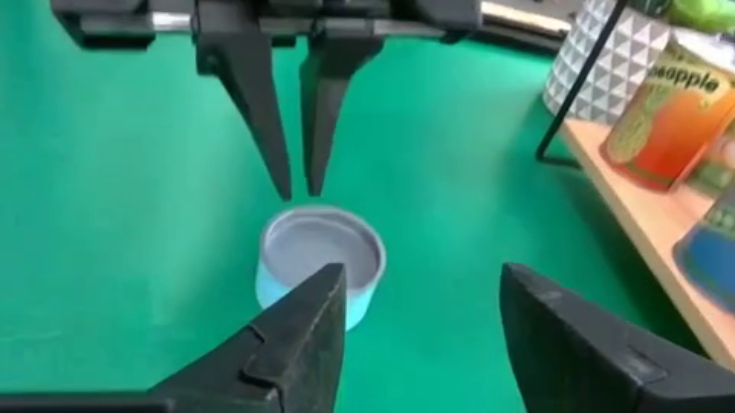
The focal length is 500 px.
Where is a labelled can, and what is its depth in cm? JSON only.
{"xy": [694, 92], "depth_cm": 32.0}
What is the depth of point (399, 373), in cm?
25.0
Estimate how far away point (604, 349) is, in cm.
6.9
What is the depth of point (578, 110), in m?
0.50
